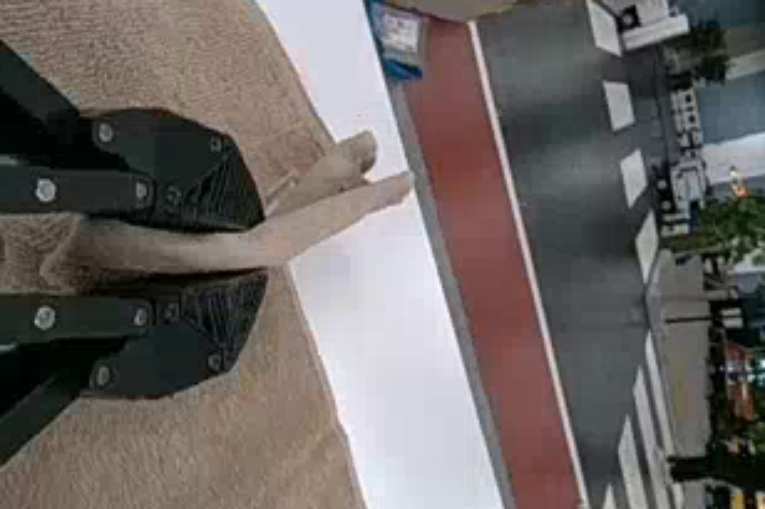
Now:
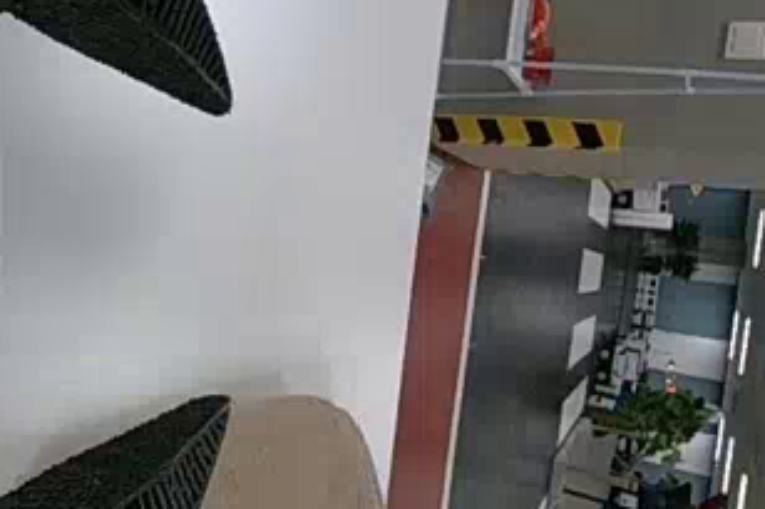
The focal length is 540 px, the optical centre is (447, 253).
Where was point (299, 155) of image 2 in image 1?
out of view
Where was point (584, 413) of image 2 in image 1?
[661, 246]
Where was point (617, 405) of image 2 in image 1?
[691, 227]
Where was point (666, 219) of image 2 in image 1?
[681, 22]
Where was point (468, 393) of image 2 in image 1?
[536, 255]
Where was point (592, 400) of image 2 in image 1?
[664, 232]
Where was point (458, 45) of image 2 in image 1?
out of view
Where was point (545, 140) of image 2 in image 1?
out of view
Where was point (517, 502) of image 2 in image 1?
[623, 348]
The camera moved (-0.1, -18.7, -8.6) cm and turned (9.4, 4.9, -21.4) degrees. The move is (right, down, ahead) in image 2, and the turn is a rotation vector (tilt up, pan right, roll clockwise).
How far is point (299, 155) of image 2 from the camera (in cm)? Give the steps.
Same point in image 1: out of view, so can't triangulate
Estimated depth ≈ 35.0 cm
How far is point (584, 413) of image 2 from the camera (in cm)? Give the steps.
Same point in image 1: (661, 246)
Lens distortion: small
Without the rotation = (661, 246) rotated by (-9.4, -4.9, 21.4) degrees = (586, 402)
Shift in y = 402 − 413 = -11 px
Pixels from centre = 402 − 253 = 149 px
Depth = (focal length × move down − pixels from centre × move ahead) ÷ shift = (540 × (-18.7) − 149 × (-8.6)) ÷ (-11) = (-10098 − (-1281.4)) ÷ (-11) = -8816.6 ÷ (-11) = 801.5 cm
